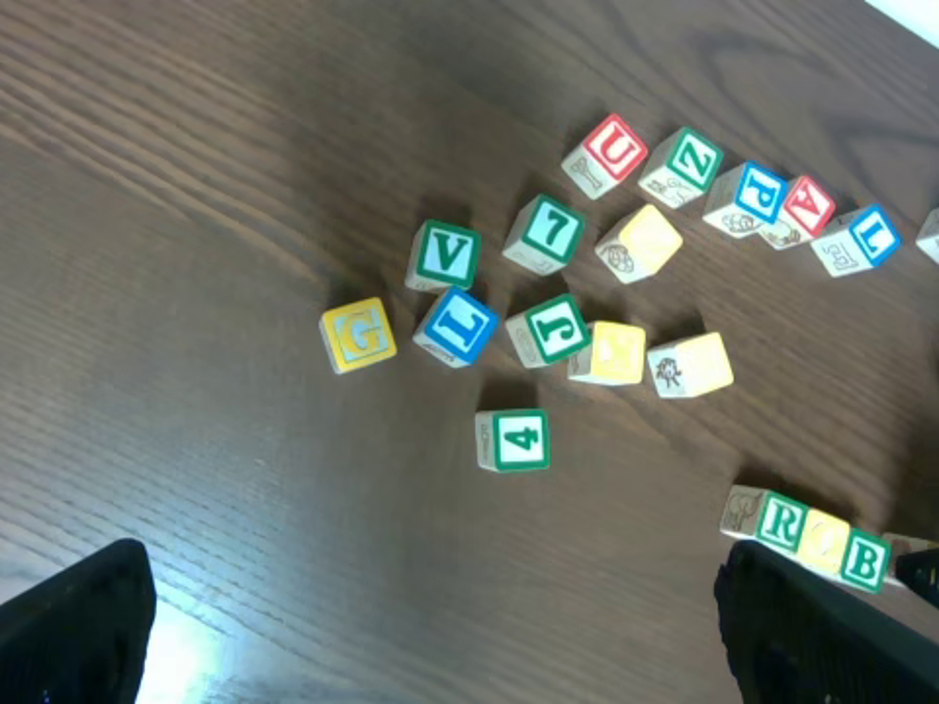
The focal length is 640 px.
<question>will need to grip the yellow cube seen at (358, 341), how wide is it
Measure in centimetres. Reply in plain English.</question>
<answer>The estimated width of the yellow cube seen at (358, 341) is 3.2 centimetres.</answer>
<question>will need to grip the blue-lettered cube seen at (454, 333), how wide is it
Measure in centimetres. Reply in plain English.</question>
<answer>The estimated width of the blue-lettered cube seen at (454, 333) is 3.4 centimetres.</answer>
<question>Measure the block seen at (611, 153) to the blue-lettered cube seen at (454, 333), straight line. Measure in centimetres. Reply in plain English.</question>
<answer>The actual distance between the block seen at (611, 153) and the blue-lettered cube seen at (454, 333) is close to 13.7 centimetres.</answer>
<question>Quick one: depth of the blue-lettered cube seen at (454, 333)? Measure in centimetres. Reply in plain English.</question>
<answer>In camera coordinates, the blue-lettered cube seen at (454, 333) has a depth of 32.2 centimetres.</answer>
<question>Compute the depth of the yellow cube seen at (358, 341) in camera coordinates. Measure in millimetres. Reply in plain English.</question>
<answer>The depth of the yellow cube seen at (358, 341) is 311 millimetres.</answer>
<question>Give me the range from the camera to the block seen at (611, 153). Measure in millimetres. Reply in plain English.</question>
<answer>The camera is separated from the block seen at (611, 153) by 352 millimetres.</answer>
